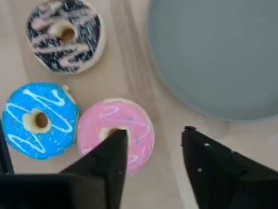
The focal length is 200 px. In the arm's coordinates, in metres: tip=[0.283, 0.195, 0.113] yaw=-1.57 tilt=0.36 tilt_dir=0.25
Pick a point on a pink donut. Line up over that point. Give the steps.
Pink donut: at (136, 123)
Where the gripper would land: (154, 115)
Error right in the picture ≈ -0.017 m
Error up in the picture ≈ -0.005 m
Picture right, in the arm's axes = (cos(yaw), sin(yaw)) = (cos(-1.57), sin(-1.57)) = (0.001, -1.000)
Picture up, in the arm's axes = (-sin(yaw), cos(yaw)) = (1.000, 0.001)
Move = error right · picture right + error up · picture up = -0.017 · (0.001, -1.000) + (-0.005) · (1.000, 0.001) = (-0.005, 0.017) m
Goal = tip + move = (0.283, 0.195) + (-0.005, 0.017) = (0.278, 0.212) m
Distance to move = √((-0.005)² + 0.017²) = 0.018 m
Lined up before moving (within 0.02 m)? 0.018 < 0.02, so yes
